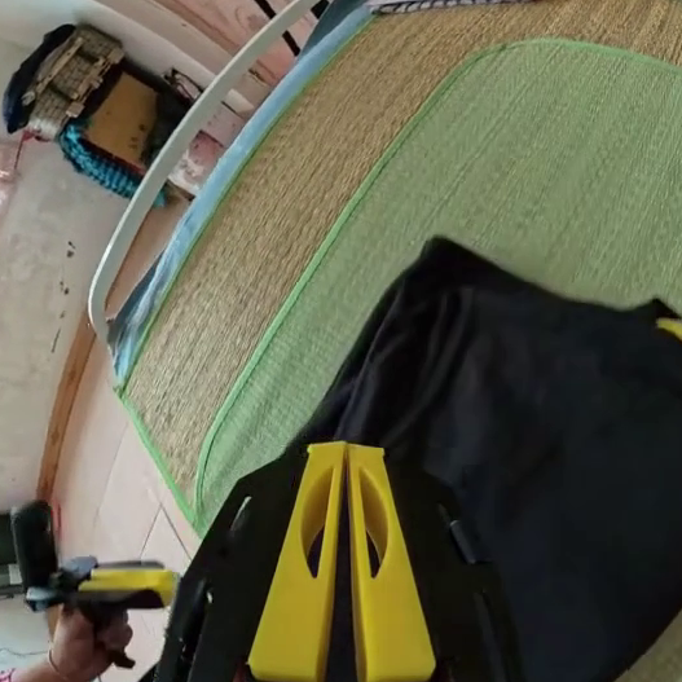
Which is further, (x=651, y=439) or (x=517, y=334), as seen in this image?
(x=517, y=334)

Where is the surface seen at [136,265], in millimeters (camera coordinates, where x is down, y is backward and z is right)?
(-626, -2489, -1460)

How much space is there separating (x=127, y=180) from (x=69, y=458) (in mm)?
2335

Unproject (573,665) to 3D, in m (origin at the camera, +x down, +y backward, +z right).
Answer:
(0.208, -0.151, 0.168)

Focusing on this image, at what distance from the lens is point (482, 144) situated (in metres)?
0.39

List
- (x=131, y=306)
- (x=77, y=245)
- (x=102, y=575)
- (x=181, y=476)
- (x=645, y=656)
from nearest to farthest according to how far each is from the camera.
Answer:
(x=645, y=656), (x=102, y=575), (x=181, y=476), (x=131, y=306), (x=77, y=245)

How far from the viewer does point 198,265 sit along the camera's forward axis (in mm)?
634

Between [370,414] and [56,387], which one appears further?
[56,387]

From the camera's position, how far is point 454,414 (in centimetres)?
28.4

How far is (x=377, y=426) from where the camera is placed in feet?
1.03

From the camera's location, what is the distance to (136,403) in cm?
62.2

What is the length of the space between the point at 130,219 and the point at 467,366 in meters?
0.71

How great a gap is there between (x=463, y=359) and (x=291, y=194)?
1.259ft

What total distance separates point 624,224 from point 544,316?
12.7 centimetres

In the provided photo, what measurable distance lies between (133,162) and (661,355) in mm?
2497

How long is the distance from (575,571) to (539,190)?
33.7cm

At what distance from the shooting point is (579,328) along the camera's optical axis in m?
0.25

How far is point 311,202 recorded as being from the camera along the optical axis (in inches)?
20.25

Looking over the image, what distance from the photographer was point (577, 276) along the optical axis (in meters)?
0.28

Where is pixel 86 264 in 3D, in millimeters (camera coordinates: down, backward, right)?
(-730, -2528, -1953)

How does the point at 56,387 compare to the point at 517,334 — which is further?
the point at 56,387

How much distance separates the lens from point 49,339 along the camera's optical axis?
2492 millimetres

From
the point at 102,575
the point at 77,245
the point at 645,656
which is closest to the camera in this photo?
the point at 645,656
